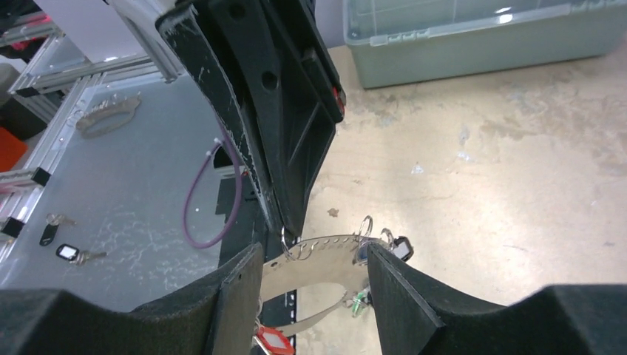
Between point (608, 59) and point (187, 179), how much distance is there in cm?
71.3

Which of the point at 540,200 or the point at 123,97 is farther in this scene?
the point at 123,97

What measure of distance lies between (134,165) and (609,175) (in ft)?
2.43

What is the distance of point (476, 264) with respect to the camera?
381mm

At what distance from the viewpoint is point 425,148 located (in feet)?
1.60

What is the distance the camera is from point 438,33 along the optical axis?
46.0 centimetres

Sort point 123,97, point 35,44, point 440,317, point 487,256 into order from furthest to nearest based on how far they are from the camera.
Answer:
point 35,44 → point 123,97 → point 487,256 → point 440,317

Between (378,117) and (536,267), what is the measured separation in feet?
1.01

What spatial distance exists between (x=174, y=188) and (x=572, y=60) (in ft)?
2.27

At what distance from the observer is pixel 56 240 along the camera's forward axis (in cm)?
53.6

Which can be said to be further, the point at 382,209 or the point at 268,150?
the point at 382,209

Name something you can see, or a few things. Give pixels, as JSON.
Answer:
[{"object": "keyring", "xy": [325, 255]}, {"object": "keys", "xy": [270, 342]}]

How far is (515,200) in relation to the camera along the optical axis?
41.3 centimetres

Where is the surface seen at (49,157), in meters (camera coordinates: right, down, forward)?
(-0.562, -0.052, 0.661)

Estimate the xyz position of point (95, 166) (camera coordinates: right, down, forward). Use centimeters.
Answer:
(-43.7, -3.0, 61.9)

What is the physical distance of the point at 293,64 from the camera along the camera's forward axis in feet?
0.57

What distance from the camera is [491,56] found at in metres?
0.51

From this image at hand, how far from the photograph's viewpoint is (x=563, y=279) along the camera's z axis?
0.35 meters
